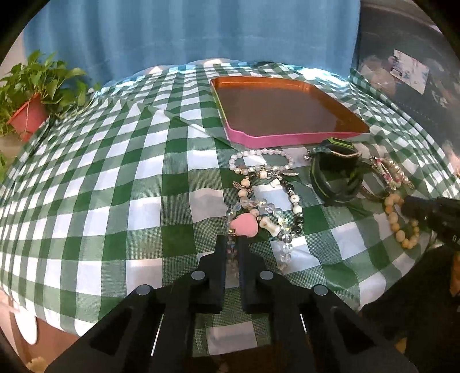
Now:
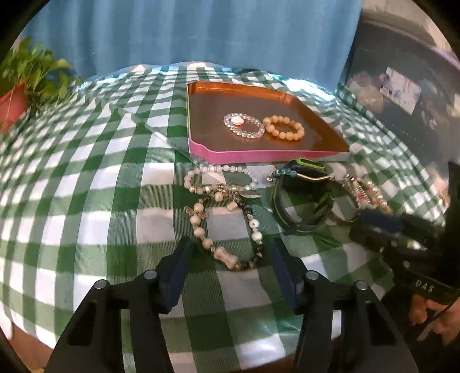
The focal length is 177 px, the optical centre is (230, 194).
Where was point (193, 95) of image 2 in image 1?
[219, 90]
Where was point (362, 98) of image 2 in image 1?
[375, 81]
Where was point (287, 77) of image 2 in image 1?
[301, 66]
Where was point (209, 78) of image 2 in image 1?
[228, 73]
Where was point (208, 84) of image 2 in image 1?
[230, 78]
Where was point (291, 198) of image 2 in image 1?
[325, 175]
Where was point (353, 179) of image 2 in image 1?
[376, 158]
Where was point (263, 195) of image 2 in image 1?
[301, 173]
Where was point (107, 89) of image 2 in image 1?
[129, 91]
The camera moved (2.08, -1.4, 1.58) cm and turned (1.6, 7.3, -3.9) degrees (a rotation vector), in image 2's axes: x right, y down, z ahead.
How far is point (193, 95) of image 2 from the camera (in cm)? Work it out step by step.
Match in image 1: (219, 90)
Lens distortion: too large to triangulate
Depth by eye ≈ 30.6 cm
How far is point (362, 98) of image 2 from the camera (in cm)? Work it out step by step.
Match in image 1: (375, 81)
Lens distortion: too large to triangulate
Depth by eye ≈ 46.3 cm
